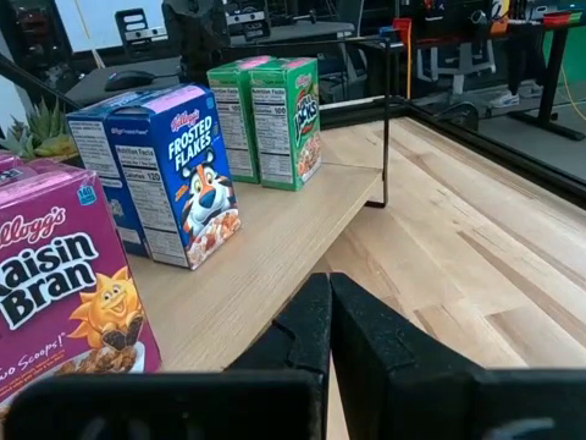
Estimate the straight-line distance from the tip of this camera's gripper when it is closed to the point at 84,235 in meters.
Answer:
0.124

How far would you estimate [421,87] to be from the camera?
3554mm

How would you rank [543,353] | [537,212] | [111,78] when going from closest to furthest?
1. [543,353]
2. [537,212]
3. [111,78]

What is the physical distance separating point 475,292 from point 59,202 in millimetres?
300

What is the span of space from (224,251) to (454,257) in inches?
8.30

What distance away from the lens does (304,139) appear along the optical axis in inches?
16.40

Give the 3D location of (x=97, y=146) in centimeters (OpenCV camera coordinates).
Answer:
(-14.2, -5.3, 28.7)

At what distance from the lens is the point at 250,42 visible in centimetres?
105.4

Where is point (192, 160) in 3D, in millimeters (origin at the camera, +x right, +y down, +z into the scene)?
(-74, -44, 293)

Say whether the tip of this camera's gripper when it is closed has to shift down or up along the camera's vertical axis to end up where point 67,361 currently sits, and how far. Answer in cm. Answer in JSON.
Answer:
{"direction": "down", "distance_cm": 4.6}

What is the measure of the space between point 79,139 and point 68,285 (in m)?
0.157

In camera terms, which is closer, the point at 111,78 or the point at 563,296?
the point at 563,296

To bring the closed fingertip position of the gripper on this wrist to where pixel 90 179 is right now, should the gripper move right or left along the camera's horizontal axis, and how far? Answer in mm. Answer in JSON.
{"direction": "left", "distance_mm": 99}

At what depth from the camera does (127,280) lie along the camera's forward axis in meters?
0.198

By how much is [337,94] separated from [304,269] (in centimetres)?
342.2

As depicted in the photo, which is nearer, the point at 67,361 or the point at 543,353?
the point at 67,361

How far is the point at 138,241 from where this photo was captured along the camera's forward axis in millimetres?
322

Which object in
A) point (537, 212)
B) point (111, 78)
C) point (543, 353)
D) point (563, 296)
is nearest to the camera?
point (543, 353)

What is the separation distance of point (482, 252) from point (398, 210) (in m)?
0.109

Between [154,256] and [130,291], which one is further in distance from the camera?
[154,256]

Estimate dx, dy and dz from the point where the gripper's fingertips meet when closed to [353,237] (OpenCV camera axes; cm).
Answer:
(5.2, 0.0, 30.5)

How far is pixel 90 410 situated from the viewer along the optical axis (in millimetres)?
36

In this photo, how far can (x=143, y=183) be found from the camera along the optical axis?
281 mm

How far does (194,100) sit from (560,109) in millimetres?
3843

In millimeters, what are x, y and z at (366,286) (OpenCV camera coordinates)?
(64, 58, 345)

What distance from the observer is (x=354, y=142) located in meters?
0.673

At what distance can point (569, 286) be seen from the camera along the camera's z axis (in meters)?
0.318
